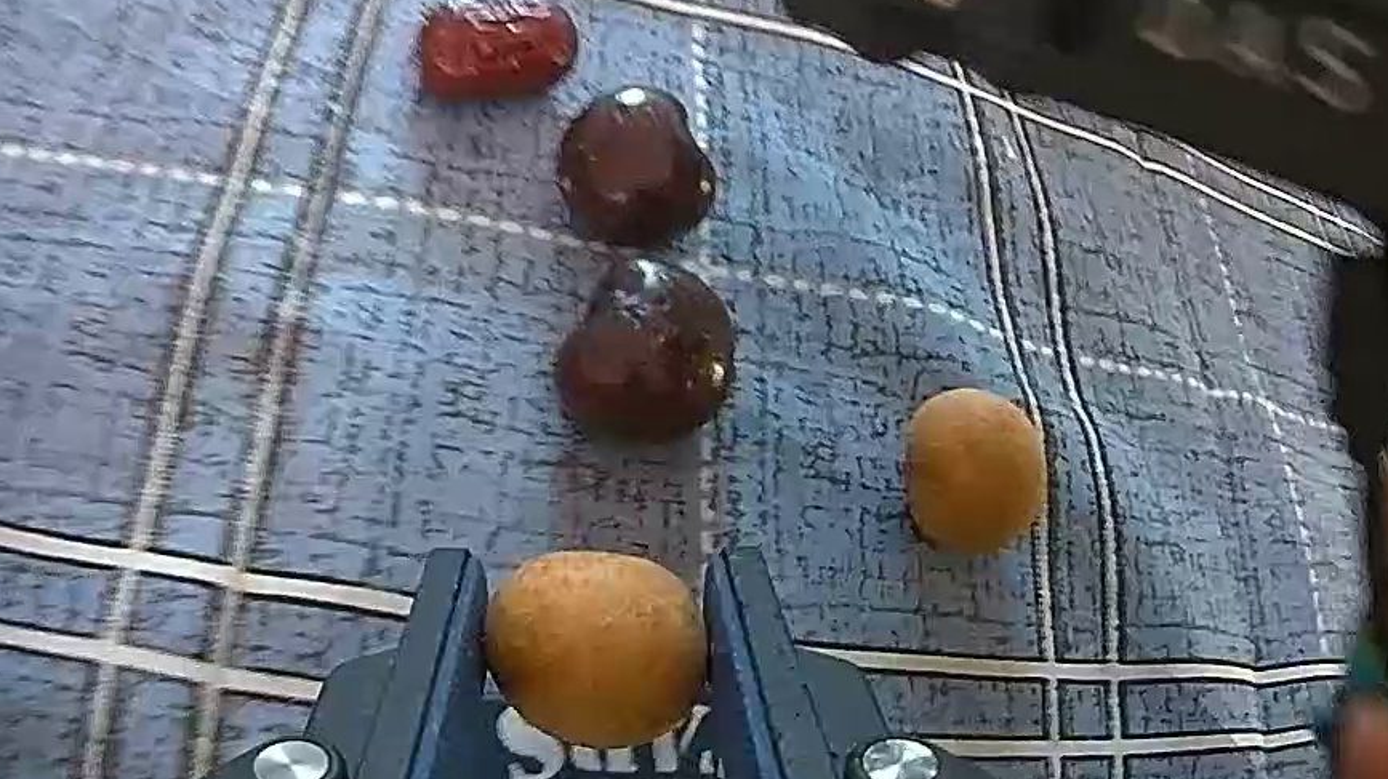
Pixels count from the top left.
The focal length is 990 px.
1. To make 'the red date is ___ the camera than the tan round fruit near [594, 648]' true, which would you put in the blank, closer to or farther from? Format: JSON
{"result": "farther from"}
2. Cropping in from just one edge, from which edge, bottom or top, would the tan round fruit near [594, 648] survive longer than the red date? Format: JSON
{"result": "top"}
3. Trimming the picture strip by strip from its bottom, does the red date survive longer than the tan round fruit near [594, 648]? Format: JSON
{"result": "yes"}
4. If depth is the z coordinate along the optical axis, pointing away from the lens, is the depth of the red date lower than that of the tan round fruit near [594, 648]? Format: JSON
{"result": "no"}
